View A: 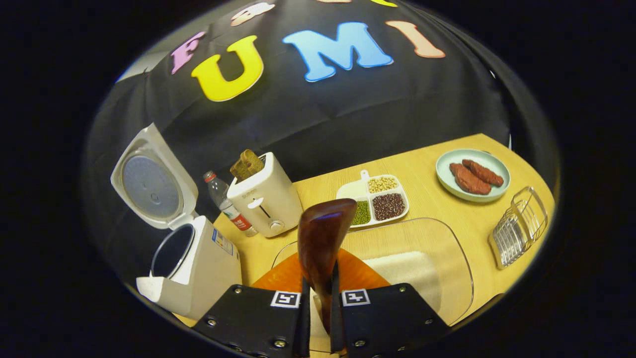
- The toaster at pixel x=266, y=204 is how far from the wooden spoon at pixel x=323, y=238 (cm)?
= 24.5
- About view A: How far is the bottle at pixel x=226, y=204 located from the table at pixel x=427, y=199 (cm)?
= 44.8
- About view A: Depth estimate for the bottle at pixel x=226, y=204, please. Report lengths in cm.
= 32.8
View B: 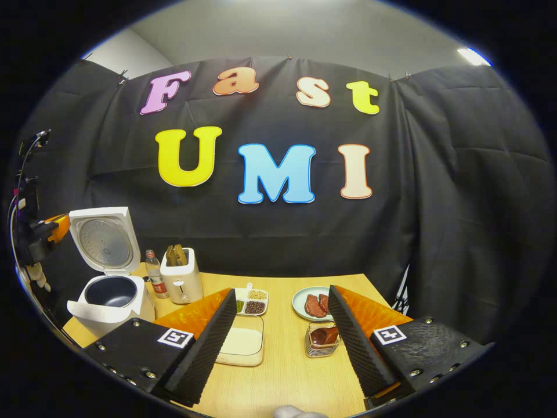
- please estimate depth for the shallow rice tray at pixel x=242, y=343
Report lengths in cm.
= 37.8
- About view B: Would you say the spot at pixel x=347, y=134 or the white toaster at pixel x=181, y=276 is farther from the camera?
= spot at pixel x=347, y=134
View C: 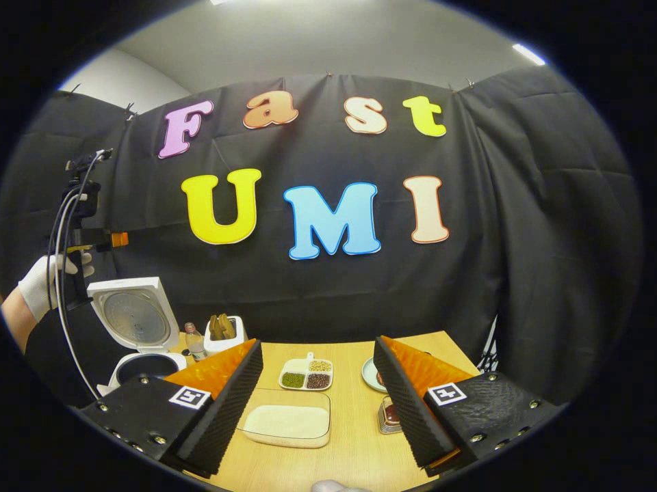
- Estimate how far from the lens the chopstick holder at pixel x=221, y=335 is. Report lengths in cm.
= 52.4
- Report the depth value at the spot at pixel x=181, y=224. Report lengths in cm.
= 77.3
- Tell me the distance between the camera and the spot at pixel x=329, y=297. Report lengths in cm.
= 83.5
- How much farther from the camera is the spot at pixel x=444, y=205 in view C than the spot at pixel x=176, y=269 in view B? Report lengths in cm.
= 33.8
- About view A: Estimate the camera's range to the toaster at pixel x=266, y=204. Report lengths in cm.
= 29.4
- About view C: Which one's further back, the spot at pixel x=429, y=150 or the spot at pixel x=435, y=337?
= spot at pixel x=429, y=150
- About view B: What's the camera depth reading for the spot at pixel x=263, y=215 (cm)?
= 84.8
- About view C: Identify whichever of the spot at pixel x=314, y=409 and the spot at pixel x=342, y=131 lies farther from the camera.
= spot at pixel x=342, y=131
